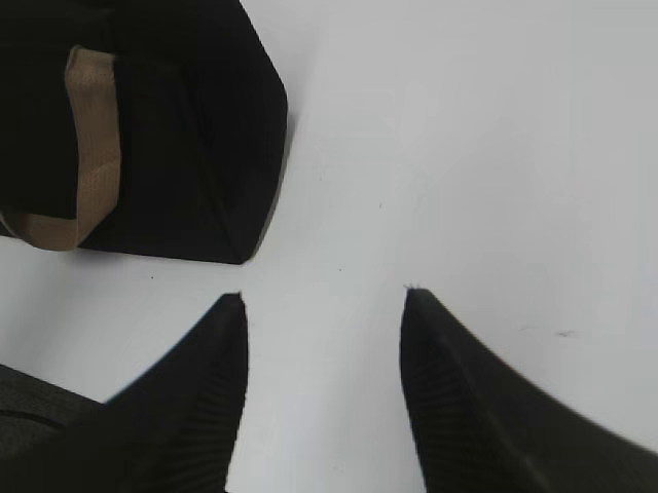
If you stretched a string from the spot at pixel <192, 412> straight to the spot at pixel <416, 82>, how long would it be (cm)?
43.4
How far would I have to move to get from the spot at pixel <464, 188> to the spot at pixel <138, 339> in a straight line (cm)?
28.9
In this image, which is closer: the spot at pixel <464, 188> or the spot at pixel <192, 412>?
spot at pixel <192, 412>
